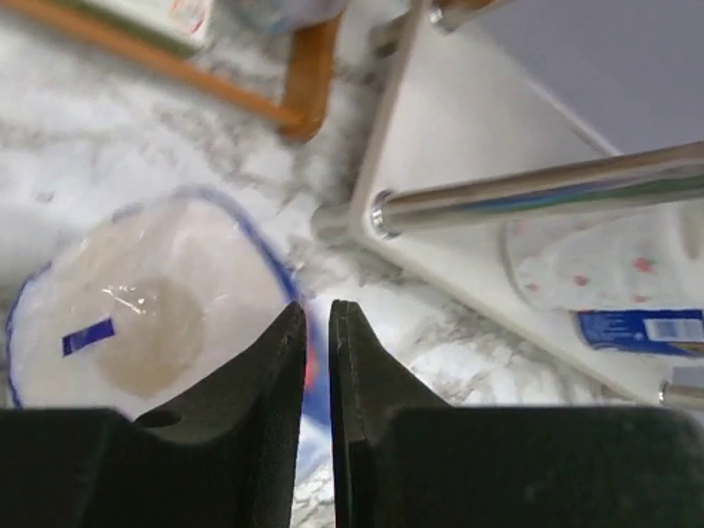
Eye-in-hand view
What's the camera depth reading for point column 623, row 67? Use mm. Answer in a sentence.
Seen from the camera, point column 623, row 67 lies at a depth of 538mm.

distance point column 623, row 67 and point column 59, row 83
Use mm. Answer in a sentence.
Point column 59, row 83 lies at a distance from point column 623, row 67 of about 500mm.

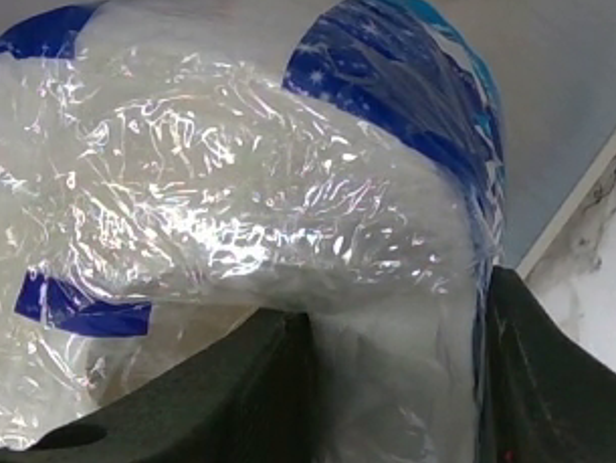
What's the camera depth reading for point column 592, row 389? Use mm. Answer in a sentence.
Seen from the camera, point column 592, row 389 lies at a depth of 85mm.

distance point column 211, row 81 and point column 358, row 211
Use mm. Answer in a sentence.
Point column 358, row 211 lies at a distance from point column 211, row 81 of about 28mm.

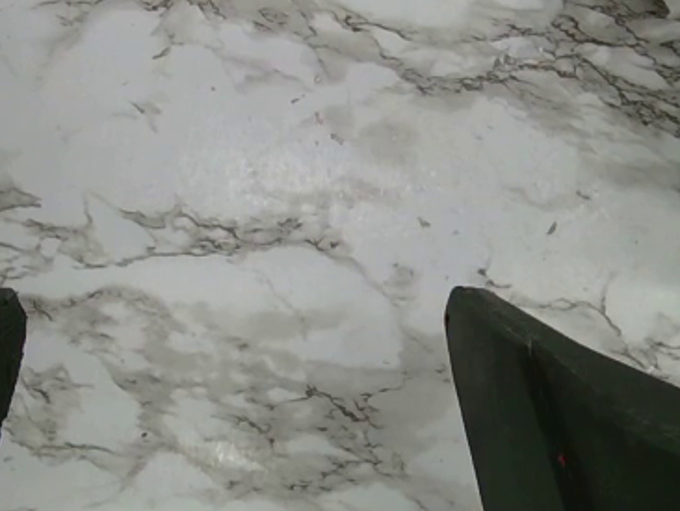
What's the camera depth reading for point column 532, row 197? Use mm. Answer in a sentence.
Seen from the camera, point column 532, row 197 lies at a depth of 328mm.

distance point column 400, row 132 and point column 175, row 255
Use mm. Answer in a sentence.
Point column 175, row 255 lies at a distance from point column 400, row 132 of about 116mm.

